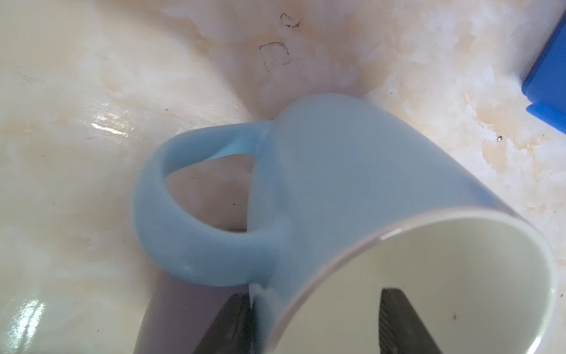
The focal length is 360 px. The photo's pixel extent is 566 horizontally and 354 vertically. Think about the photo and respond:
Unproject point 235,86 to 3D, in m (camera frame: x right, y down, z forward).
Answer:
(-0.021, -0.039, 0.160)

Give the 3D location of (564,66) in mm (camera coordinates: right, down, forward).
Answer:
(141, -51, 164)

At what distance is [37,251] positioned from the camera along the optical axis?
184 mm

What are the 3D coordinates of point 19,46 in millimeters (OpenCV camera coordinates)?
(-99, -47, 139)

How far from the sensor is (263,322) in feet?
0.28

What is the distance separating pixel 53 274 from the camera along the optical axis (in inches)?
7.58

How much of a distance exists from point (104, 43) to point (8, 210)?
83 millimetres

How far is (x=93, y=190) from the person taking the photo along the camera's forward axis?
174 mm

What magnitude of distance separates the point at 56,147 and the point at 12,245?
51 mm

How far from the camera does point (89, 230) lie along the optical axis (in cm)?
18.4

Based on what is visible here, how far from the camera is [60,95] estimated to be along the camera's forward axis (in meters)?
0.15

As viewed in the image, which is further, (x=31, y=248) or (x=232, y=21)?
(x=31, y=248)

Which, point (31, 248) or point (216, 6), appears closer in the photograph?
point (216, 6)

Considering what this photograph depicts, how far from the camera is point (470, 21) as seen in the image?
0.16 metres

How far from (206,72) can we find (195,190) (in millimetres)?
56

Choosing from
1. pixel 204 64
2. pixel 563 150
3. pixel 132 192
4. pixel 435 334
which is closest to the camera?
pixel 435 334

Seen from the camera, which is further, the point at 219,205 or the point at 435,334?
the point at 219,205

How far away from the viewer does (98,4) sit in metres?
0.14

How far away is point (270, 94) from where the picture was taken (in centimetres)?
16.5

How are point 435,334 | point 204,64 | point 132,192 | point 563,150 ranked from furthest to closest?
point 563,150 > point 132,192 > point 204,64 > point 435,334

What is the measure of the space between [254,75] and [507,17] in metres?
0.13

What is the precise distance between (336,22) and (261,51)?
0.04 m
